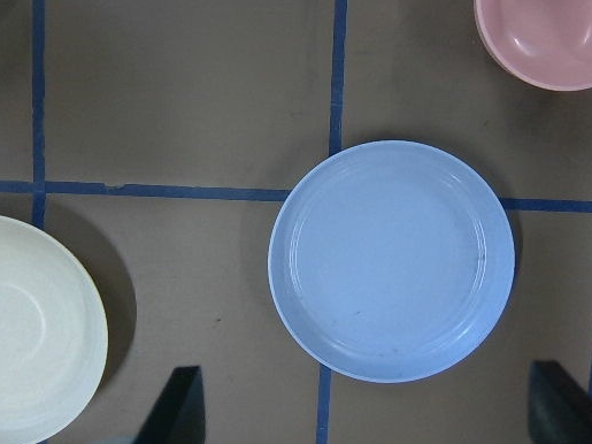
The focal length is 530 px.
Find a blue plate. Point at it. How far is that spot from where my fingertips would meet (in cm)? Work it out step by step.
Where the fingertips would meet: pixel (362, 375), depth ≈ 16.0 cm
Blue plate: pixel (391, 259), depth ≈ 45.6 cm
Forward = object depth - fingertip depth = 45.6 - 16.0 = 29.6 cm
Right of the fingertips ≈ 4.6 cm
Down from the fingertips ≈ 0.8 cm
Total distance = sqrt(forward^2 + right^2 + down^2) = sqrt(29.6^2 + 4.6^2 + 0.8^2) = 30.0 cm
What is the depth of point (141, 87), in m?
0.442
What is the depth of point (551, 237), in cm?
46.0
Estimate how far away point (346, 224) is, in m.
0.452
